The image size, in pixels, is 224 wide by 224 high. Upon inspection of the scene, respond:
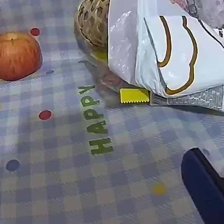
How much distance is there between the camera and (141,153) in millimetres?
261

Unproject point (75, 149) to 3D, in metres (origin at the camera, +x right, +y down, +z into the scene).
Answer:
(-0.038, 0.040, 0.271)

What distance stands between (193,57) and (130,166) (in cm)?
11.8

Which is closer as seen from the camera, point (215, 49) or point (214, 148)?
point (215, 49)

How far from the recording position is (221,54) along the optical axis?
232mm

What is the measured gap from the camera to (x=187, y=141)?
0.264 m

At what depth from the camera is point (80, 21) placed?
0.337m

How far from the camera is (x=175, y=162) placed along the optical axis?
0.248m

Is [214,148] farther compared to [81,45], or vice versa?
[81,45]

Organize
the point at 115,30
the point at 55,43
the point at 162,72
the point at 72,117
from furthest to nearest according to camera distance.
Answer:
the point at 55,43 > the point at 72,117 > the point at 115,30 > the point at 162,72

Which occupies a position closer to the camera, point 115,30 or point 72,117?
point 115,30

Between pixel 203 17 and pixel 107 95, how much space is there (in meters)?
0.194

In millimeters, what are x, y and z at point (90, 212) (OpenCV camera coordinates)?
(-17, 90, 221)

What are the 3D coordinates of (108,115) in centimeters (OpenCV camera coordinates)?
(-0.3, 0.4, 30.1)

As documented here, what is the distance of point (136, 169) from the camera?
0.249 metres

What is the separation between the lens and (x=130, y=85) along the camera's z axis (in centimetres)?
23.3

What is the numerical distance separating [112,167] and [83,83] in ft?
0.453

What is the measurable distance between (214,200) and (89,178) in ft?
0.577

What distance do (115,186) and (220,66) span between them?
0.483 feet

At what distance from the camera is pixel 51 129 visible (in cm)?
29.4

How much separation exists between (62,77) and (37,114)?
0.074m

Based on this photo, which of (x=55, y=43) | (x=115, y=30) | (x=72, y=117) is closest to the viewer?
(x=115, y=30)

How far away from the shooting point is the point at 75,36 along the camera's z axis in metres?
0.394
